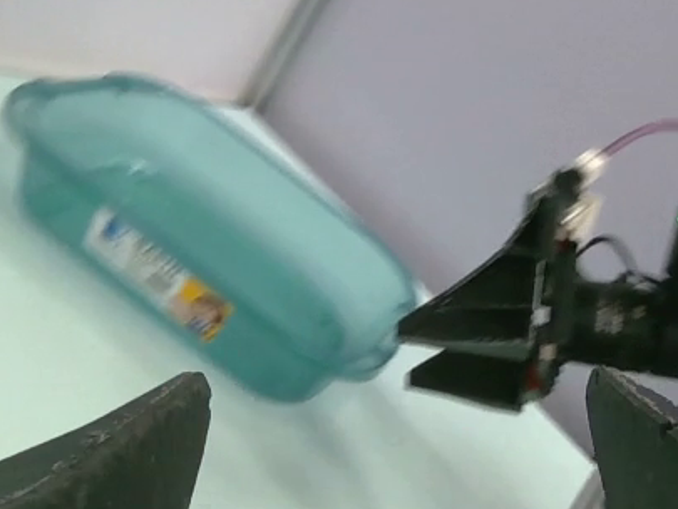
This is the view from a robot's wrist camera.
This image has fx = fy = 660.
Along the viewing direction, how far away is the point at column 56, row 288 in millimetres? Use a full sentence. The depth of the point at column 56, row 288 is 518 mm.
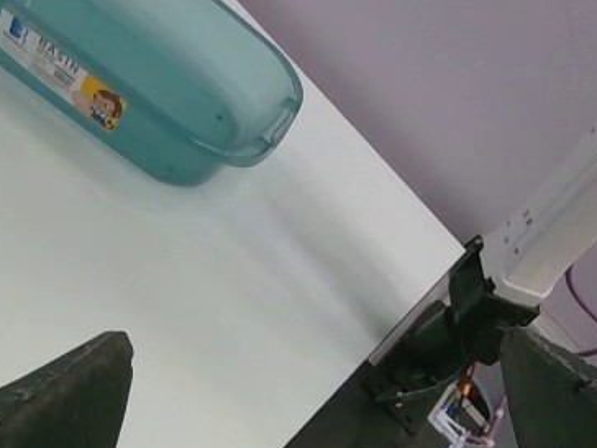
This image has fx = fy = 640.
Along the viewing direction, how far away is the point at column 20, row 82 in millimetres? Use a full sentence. The depth of the point at column 20, row 82 is 603 mm.
